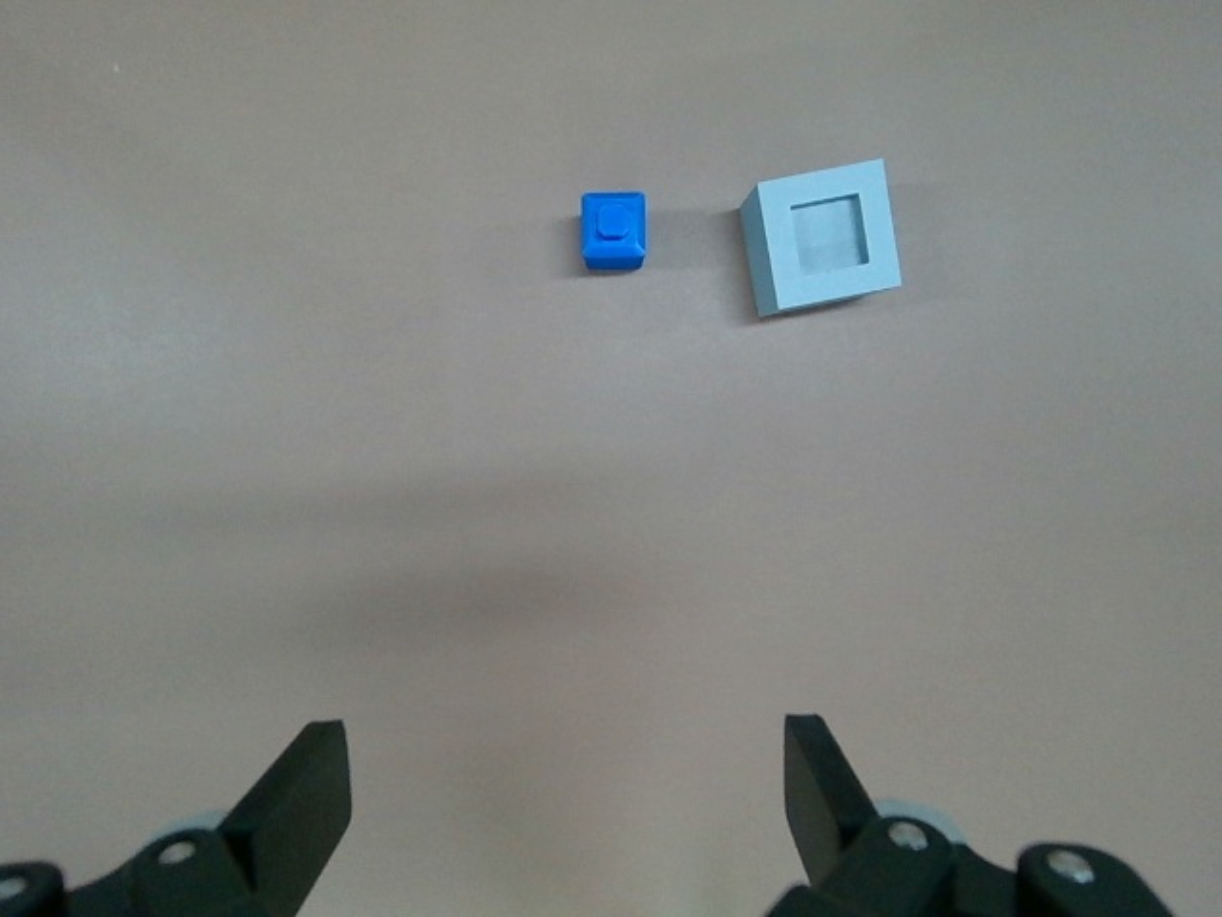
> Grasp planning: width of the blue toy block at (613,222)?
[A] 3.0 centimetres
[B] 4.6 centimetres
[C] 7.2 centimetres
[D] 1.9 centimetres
[B] 4.6 centimetres
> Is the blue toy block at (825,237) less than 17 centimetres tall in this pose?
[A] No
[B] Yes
[B] Yes
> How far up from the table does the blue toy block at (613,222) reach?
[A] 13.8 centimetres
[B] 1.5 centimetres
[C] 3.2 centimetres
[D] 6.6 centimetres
[D] 6.6 centimetres
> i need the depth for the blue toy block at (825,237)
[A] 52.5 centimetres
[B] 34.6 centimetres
[A] 52.5 centimetres
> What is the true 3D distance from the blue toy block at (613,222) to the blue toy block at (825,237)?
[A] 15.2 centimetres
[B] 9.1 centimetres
[A] 15.2 centimetres
